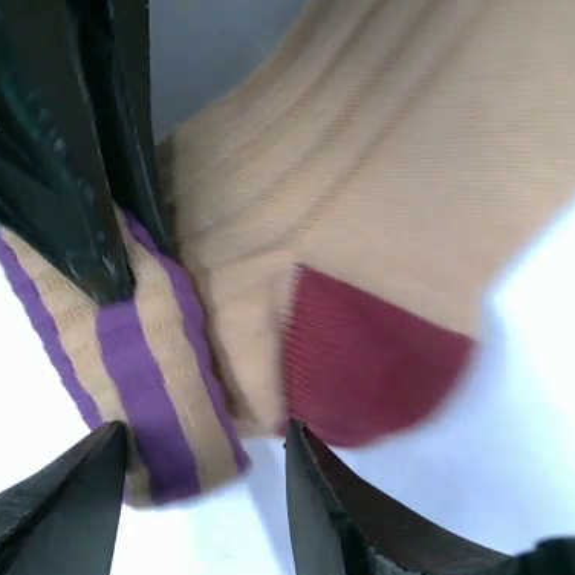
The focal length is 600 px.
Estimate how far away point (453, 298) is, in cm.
14.8
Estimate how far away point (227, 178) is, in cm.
15.0
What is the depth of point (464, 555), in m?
0.070
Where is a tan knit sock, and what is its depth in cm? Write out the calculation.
Pixel: (412, 136)
Edges: (295, 30), (510, 256)
Size in pixels = sqrt((510 - 295)^2 + (256 - 30)^2) = 312 px
Physical size ≈ 7.5 cm
Distance from the camera = focal length * physical size / size in pixels = 600 * 7.5 / 312 = 14.4 cm
